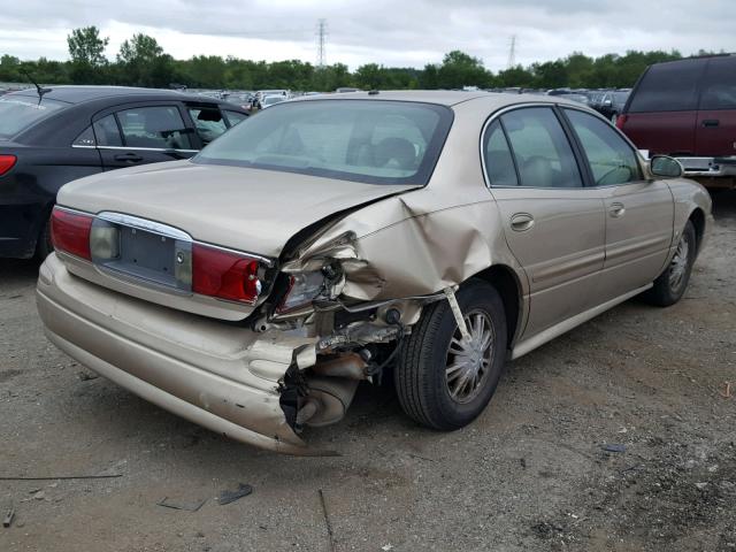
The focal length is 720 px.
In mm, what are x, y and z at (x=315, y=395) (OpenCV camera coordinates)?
(-213, 484, 2912)

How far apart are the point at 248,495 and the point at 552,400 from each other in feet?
5.80

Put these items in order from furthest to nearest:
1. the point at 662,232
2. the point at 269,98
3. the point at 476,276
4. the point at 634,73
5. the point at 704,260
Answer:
the point at 634,73 → the point at 269,98 → the point at 704,260 → the point at 662,232 → the point at 476,276

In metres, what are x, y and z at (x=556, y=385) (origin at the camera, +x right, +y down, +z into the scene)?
(1.06, 0.62, 4.04)

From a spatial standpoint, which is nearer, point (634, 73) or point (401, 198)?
point (401, 198)

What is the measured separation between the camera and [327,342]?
9.03 ft

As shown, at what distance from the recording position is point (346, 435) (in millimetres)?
3389

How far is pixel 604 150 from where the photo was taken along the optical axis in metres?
4.46

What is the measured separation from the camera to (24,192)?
5309 mm

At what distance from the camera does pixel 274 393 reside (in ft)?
8.40

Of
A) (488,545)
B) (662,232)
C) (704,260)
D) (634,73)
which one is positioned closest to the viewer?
(488,545)

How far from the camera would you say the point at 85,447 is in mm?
3195

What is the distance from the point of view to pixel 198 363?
2.69 m

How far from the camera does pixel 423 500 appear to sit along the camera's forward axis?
287cm

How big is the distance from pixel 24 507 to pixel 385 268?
1.66m

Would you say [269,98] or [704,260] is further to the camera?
[269,98]

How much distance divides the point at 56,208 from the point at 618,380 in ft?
10.3

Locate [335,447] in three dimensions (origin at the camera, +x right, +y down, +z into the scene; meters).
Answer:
(-0.15, 0.79, 3.28)

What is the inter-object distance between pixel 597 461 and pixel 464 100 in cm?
187

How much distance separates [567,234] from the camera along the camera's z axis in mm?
3775

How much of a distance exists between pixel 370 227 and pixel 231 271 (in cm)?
55

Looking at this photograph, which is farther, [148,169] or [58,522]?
[148,169]

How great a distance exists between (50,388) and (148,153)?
286 cm
